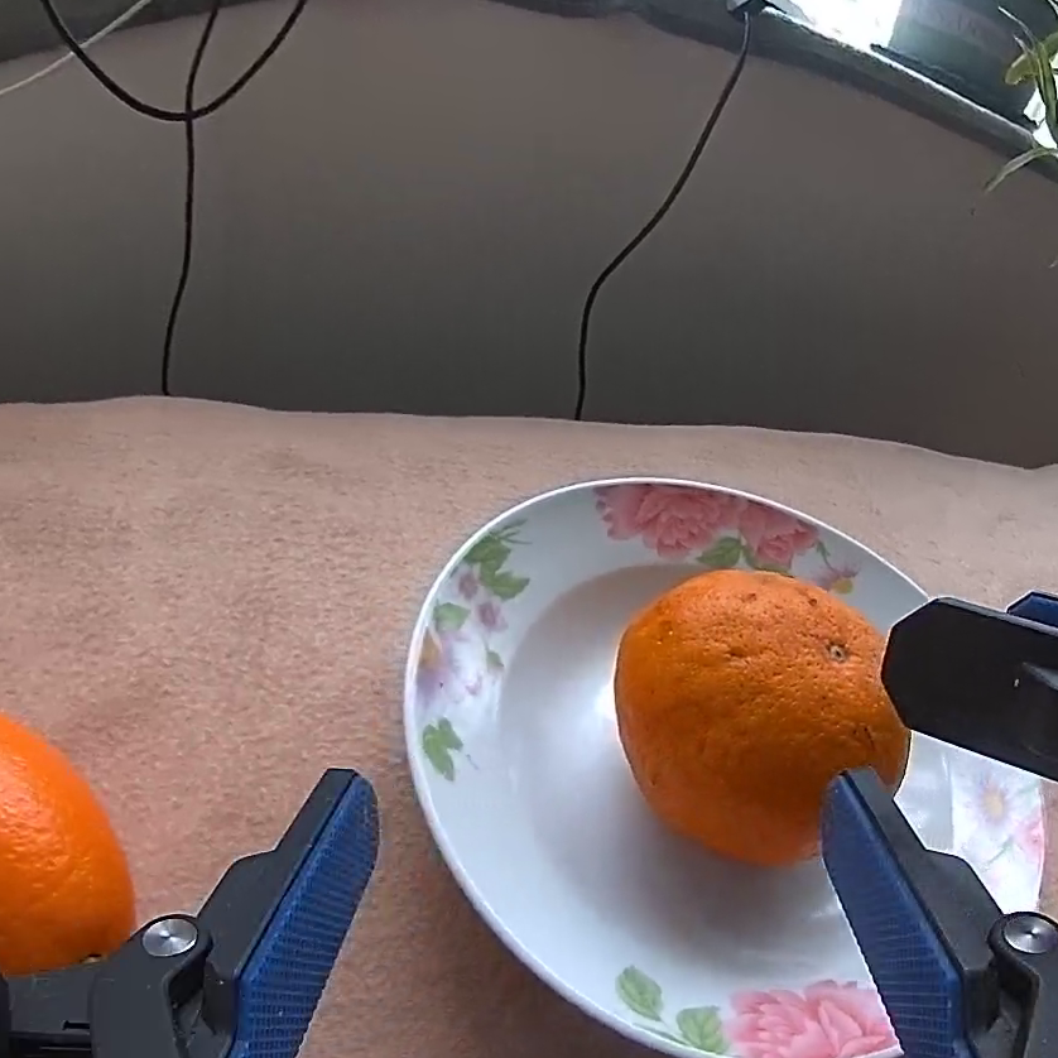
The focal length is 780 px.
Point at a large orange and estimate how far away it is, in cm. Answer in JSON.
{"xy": [751, 692], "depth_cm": 15.3}
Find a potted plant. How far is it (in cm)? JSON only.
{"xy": [1025, 42], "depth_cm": 32.3}
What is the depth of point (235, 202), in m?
0.319
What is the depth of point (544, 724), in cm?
19.4
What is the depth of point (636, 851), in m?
0.177
